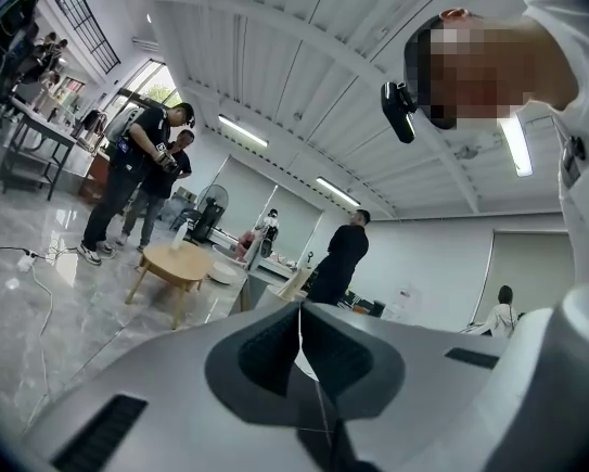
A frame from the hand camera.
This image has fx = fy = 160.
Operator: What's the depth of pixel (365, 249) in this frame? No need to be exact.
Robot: 176 centimeters
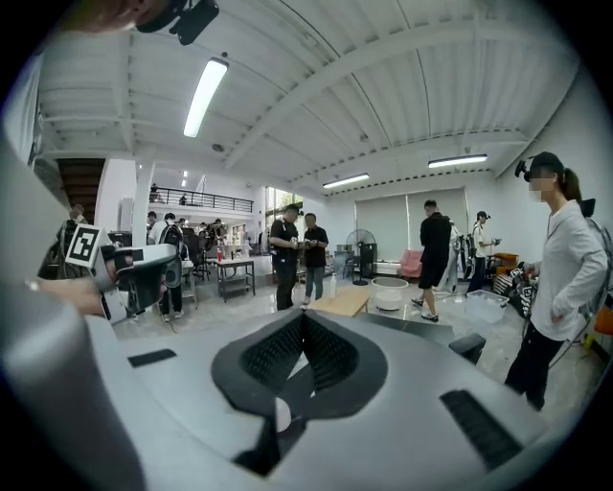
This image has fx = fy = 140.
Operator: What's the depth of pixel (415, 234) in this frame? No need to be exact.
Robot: 354 centimeters
